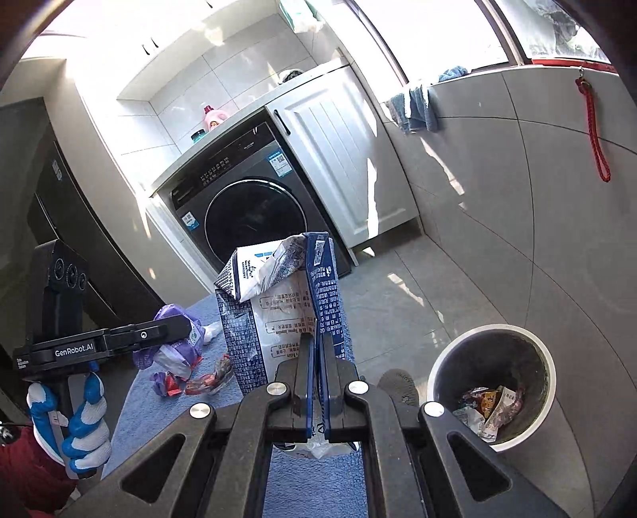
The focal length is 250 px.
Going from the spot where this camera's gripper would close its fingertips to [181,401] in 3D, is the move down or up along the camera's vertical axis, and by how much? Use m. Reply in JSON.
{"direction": "down", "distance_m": 0.181}

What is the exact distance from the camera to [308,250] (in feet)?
0.356

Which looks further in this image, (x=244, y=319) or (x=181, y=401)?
(x=181, y=401)

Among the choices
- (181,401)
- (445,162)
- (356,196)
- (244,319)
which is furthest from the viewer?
(356,196)

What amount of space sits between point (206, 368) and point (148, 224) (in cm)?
93.5

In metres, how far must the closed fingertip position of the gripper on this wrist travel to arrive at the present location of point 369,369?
0.730

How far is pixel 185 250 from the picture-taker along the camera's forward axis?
112.8cm

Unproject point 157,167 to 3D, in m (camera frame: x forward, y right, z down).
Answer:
(1.112, -0.913, -0.639)

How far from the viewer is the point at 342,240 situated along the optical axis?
3.888 ft

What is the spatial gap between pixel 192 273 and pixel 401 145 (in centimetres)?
112.3

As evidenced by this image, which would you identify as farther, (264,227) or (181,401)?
(264,227)

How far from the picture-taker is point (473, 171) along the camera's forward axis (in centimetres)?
45.8

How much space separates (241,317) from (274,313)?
18 millimetres

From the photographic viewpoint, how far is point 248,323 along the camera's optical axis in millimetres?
119

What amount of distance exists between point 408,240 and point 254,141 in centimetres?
89.2

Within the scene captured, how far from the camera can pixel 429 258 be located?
3.386 feet

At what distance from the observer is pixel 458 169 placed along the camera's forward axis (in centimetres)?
52.5

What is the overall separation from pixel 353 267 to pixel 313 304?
1.190 meters

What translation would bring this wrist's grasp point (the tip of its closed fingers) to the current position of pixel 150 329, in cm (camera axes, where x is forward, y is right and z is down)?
(1.6, -11.8, 0.1)

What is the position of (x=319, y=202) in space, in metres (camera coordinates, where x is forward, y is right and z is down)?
(1.072, 0.021, -0.339)

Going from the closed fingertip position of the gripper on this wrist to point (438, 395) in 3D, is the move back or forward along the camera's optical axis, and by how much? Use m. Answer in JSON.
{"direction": "forward", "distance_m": 0.245}

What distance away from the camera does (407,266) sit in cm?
106.8

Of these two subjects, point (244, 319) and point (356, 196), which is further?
point (356, 196)

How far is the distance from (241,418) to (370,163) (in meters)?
1.096

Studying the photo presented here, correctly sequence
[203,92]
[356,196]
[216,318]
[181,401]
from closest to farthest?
[181,401] → [216,318] → [356,196] → [203,92]

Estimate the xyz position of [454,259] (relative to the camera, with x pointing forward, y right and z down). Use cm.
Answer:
(91.5, 59.1, -7.4)

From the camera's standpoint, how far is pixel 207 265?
120.8 centimetres
